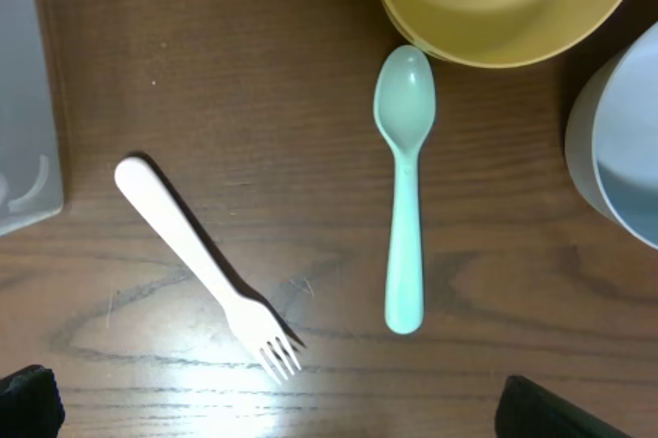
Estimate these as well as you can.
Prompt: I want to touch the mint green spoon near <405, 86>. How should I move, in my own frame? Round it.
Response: 3 inches right, 2 inches up and 7 inches forward in the hand's frame.

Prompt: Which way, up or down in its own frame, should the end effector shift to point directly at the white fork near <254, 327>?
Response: In the gripper's frame, pointing straight at the white fork near <254, 327> requires the gripper to move down.

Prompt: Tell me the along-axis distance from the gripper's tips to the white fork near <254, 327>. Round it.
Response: 6 inches more.

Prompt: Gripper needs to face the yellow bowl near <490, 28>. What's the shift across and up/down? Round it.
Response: Move 5 inches right and 3 inches up.

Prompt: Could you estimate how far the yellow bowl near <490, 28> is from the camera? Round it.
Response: Estimated at 9 inches.

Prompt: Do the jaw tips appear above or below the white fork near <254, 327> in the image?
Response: In the image, the jaw tips are below the white fork near <254, 327>.

